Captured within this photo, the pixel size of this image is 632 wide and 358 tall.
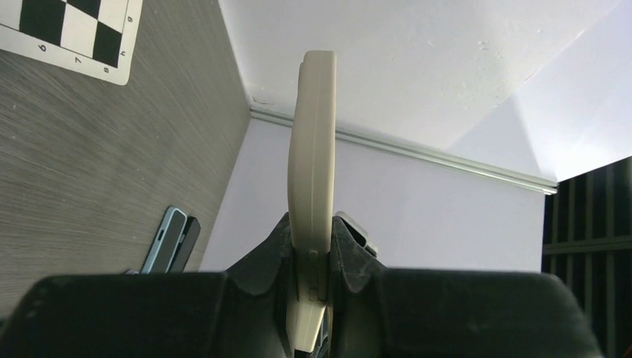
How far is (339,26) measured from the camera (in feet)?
1.91

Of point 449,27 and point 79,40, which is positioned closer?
point 79,40

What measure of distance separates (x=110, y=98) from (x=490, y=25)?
553mm

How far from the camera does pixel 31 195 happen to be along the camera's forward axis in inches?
11.34

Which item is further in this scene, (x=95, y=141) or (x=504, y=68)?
(x=504, y=68)

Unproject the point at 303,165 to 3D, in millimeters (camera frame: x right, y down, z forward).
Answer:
(-4, -4, 94)

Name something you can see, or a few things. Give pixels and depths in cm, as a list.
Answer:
- case (313, 164): 9.4 cm

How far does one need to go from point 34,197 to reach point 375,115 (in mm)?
718

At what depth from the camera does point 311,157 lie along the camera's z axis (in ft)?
0.31

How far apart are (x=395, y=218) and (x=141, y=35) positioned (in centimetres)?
75.1

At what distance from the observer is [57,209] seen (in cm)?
32.0

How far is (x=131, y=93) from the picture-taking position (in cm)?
38.9

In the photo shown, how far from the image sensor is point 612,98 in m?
0.60

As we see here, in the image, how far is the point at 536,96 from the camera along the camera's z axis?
25.18 inches

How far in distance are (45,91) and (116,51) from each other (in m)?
0.09

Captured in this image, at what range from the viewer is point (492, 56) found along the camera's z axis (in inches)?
22.37

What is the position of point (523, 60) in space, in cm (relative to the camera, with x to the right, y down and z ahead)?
(36.6, -21.0, 56.2)
